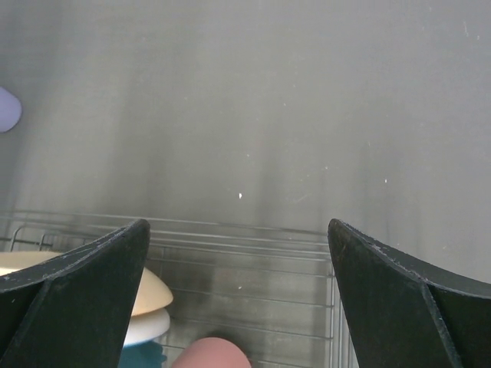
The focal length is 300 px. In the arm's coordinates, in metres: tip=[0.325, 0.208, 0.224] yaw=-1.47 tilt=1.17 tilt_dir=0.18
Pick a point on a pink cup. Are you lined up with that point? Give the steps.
Pink cup: pixel (210, 352)
Going straight down, the gripper lands at: (274, 255)
Gap right in the image ≈ -0.062 m
Gap up in the image ≈ -0.096 m
Image right, in the arm's axes = (cos(yaw), sin(yaw)) = (cos(-1.47), sin(-1.47)) = (0.101, -0.995)
Image up, in the arm's axes = (-sin(yaw), cos(yaw)) = (0.995, 0.101)
Move = gap right × image right + gap up × image up = -0.062 × (0.101, -0.995) + (-0.096) × (0.995, 0.101) = (-0.102, 0.052) m
New position = tip + move = (0.325, 0.208) + (-0.102, 0.052) = (0.223, 0.260) m
Distance to move = √((-0.102)² + 0.052²) = 0.114 m
Lined up (within 0.02 m)? 0.114 ≥ 0.02, so no
